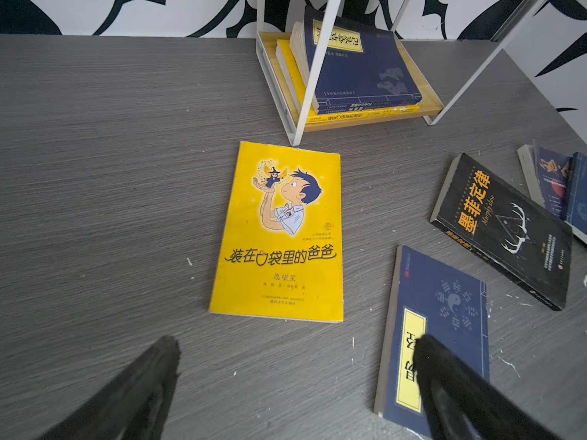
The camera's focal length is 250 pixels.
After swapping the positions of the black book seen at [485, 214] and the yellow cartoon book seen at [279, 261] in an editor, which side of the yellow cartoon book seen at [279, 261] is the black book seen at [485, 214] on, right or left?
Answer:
Left
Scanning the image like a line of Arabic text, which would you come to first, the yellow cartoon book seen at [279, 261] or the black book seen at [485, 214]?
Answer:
The black book
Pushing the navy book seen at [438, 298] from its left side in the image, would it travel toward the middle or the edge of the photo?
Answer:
The edge
